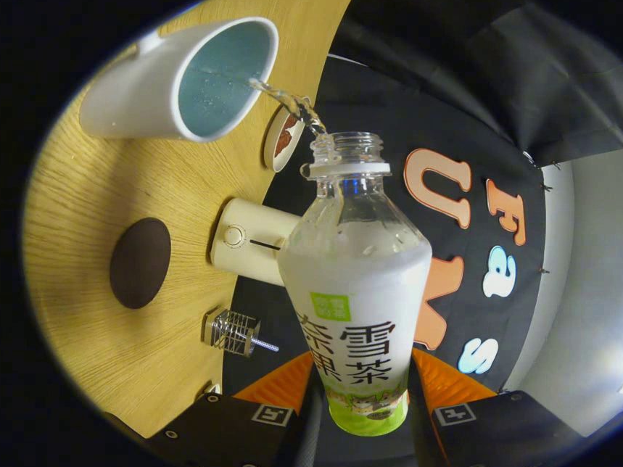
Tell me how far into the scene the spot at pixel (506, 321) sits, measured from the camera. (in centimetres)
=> 65.1 centimeters.
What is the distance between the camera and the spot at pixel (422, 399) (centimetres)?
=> 6.7 centimeters.
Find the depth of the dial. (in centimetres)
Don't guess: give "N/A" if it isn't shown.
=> 33.4 centimeters.
